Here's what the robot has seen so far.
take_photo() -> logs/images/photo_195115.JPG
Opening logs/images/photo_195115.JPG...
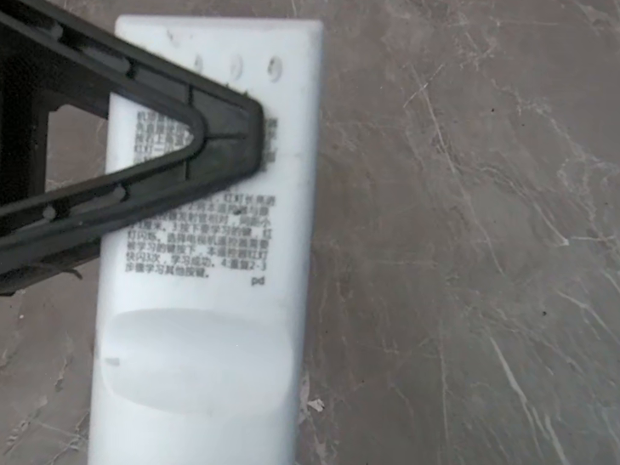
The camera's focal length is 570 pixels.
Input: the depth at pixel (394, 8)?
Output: 44.0 centimeters from the camera.
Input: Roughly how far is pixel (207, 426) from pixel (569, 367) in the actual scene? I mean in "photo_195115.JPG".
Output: It comes to 22.9 centimeters.
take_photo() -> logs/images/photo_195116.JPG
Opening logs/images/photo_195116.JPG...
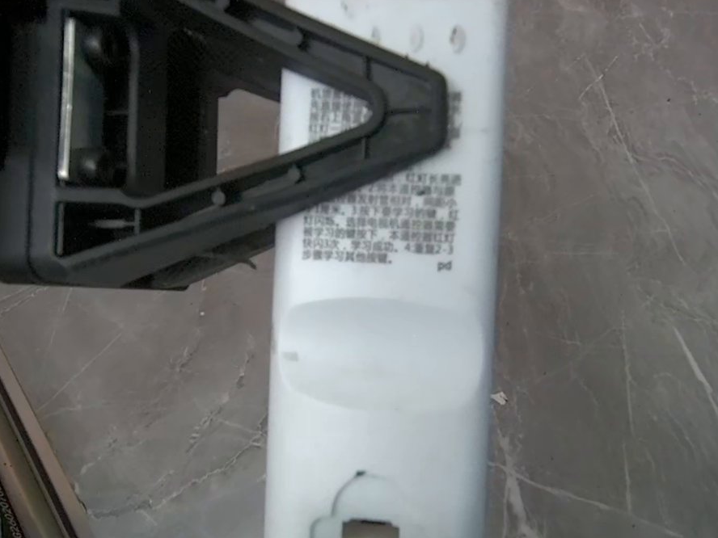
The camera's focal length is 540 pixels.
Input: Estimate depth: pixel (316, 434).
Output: I'd estimate 11.4 centimeters.
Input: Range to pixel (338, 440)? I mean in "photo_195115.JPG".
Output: Looks like 28.1 centimeters.
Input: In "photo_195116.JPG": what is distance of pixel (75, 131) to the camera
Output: That's 9.9 centimeters.
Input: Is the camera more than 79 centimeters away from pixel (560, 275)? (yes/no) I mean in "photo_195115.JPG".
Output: No.
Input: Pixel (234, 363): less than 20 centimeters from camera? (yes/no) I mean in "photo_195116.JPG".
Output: No.
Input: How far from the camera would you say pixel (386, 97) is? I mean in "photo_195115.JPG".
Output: About 39.7 centimeters.
